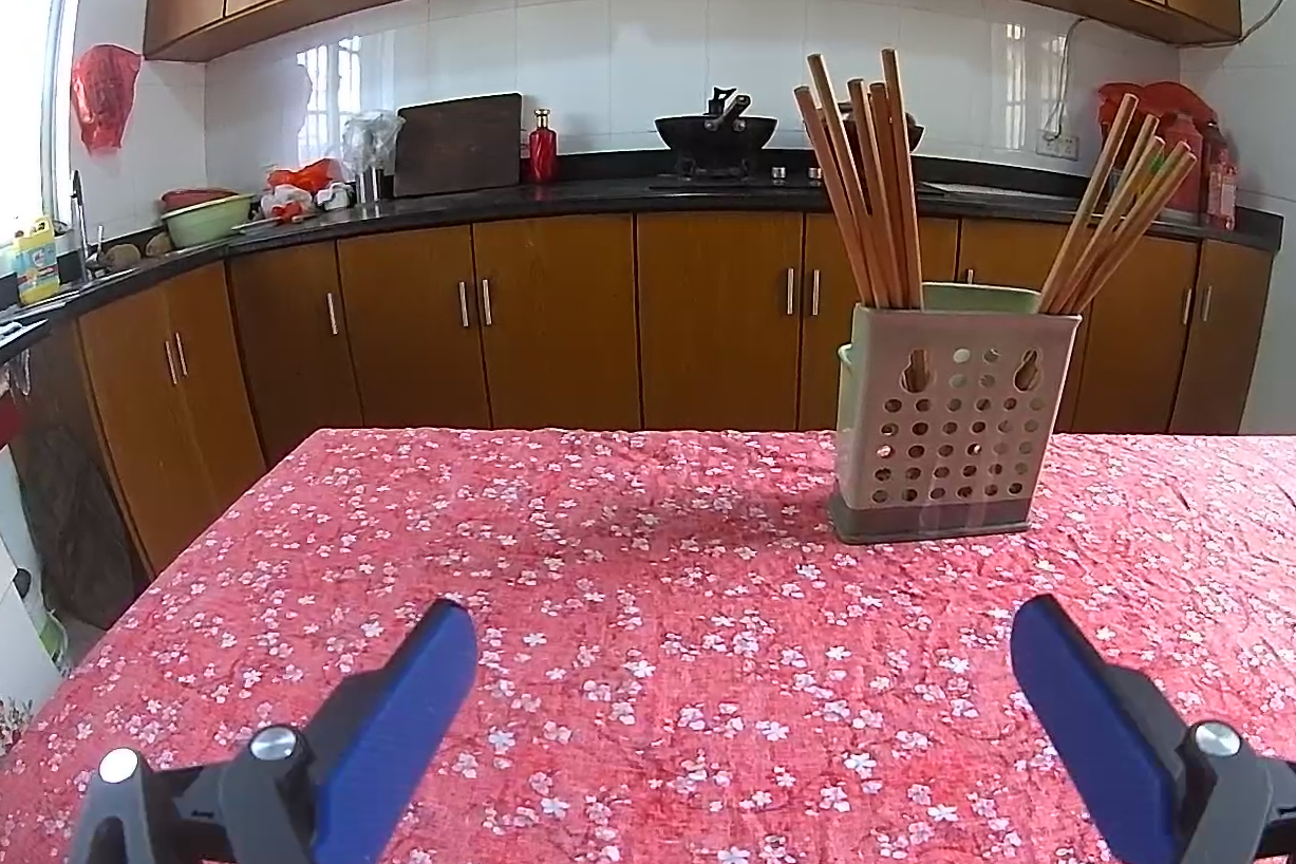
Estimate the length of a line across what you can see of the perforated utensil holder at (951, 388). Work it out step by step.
Real span: about 15.5 cm
Edges: (947, 535), (963, 284)
Span in the image = sqrt((963 - 947)^2 + (535 - 284)^2) = 252 px
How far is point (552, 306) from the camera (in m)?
1.435
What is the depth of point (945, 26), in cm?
173.1
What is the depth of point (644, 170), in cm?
182.3
